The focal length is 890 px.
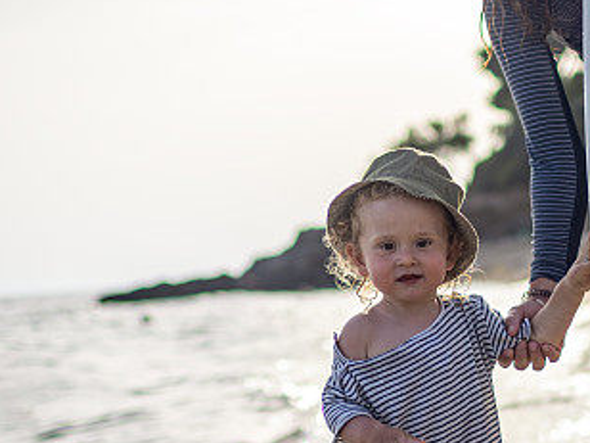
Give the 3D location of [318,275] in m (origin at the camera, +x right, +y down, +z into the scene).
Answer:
(1.36, 2.93, 48.39)

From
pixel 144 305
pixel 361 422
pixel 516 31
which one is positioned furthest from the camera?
pixel 144 305

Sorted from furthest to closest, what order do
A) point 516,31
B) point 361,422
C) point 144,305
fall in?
point 144,305 → point 516,31 → point 361,422

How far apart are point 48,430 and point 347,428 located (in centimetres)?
616

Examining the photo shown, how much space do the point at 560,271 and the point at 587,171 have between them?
0.22 metres

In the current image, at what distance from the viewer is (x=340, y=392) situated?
5.96 ft

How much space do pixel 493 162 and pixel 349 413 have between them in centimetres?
4360

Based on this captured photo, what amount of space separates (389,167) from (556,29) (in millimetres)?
629

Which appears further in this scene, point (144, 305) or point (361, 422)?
point (144, 305)

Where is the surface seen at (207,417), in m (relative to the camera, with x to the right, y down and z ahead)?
(-0.68, 1.55, 7.07)

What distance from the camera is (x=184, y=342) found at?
1686cm

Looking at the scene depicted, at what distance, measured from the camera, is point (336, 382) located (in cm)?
183

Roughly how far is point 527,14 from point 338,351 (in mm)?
915

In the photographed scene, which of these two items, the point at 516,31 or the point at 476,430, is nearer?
the point at 476,430

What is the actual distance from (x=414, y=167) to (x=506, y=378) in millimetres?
4539

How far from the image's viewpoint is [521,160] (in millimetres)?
41128

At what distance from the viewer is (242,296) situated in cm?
5109

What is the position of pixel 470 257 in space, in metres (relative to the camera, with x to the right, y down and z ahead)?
(0.41, 0.08, 2.05)

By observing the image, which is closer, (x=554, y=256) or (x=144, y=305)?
(x=554, y=256)

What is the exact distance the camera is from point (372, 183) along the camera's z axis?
6.20 ft

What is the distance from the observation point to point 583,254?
2.14m

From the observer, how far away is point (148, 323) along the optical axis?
28914 millimetres

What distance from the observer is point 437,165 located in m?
1.97
